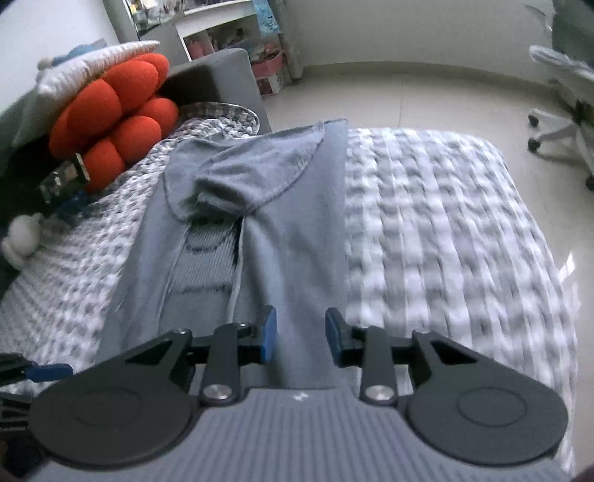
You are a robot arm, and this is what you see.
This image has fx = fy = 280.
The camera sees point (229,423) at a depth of 4.5 centimeters.
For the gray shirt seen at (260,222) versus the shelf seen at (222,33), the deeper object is the shelf.
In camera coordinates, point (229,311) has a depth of 21.9 centimeters.
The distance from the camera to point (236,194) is 28.9 centimeters.
